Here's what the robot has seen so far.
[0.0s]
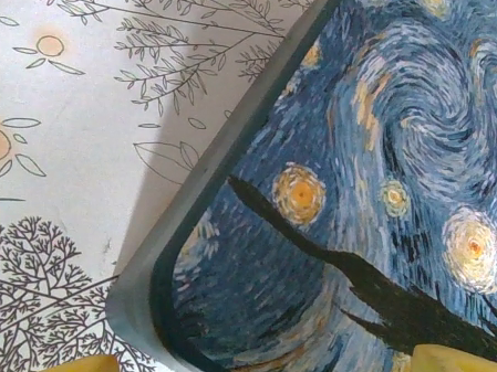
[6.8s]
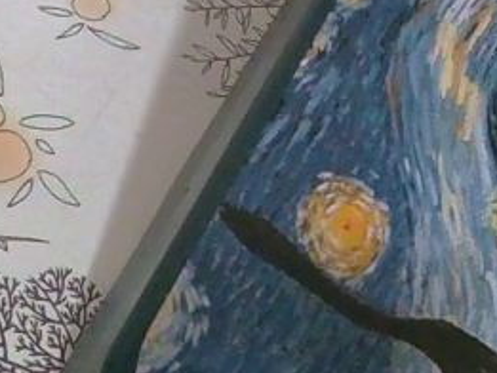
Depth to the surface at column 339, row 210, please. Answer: 10.4 cm.
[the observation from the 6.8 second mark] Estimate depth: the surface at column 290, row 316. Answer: 9.7 cm.
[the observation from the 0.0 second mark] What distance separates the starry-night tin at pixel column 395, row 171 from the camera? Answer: 10.5 cm.
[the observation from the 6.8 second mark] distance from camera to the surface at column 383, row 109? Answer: 11.2 cm.
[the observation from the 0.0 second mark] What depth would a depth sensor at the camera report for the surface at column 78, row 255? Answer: 13.8 cm.
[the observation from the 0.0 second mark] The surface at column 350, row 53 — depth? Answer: 10.8 cm.
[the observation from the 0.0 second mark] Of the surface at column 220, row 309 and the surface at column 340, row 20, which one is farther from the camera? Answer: The surface at column 340, row 20.
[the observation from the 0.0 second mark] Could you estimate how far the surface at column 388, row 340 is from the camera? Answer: 9.0 cm.
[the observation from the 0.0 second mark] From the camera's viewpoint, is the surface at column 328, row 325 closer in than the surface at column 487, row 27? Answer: Yes.
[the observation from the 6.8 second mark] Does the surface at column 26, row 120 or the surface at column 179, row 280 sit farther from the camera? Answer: The surface at column 26, row 120.
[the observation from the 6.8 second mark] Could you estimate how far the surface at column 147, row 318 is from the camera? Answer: 8.9 cm.
